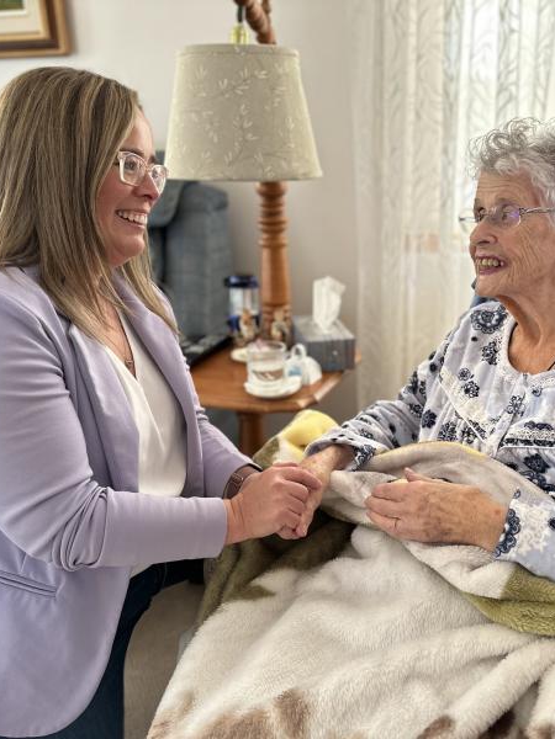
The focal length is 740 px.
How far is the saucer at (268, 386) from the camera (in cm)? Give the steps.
Edge pixels: (243, 386), (301, 387)
Real size ≈ 13.7 cm
Size in pixels = √((301 - 243)² + (387 - 386)²) = 58 px
Distance = focal length × real size / size in pixels = 740 × 13.7 / 58 = 174.8 cm
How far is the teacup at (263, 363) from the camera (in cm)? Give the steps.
Edge pixels: (265, 340), (265, 391)
Real size ≈ 11.9 cm
Size in pixels = 391 - 340 = 51 px
Distance = focal length × real size / size in pixels = 740 × 11.9 / 51 = 172.7 cm
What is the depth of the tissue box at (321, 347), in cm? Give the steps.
Edge pixels: (294, 340), (356, 340)
Real size ≈ 16.1 cm
Size in pixels = 356 - 294 = 62 px
Distance = focal length × real size / size in pixels = 740 × 16.1 / 62 = 192.2 cm
